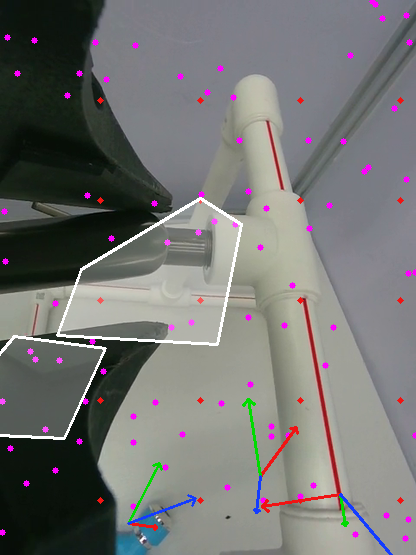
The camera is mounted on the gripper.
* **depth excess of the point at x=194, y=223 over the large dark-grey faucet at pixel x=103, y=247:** 20.7 cm.
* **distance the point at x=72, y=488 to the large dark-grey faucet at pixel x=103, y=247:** 9.6 cm.
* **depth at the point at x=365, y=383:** 60.1 cm.
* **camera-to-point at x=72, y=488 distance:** 3.9 cm.
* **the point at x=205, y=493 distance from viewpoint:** 45.8 cm.
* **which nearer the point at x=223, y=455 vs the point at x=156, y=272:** The point at x=223, y=455.
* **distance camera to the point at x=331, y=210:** 67.4 cm.
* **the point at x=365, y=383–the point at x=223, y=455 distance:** 29.1 cm.
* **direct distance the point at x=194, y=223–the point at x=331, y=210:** 43.9 cm.
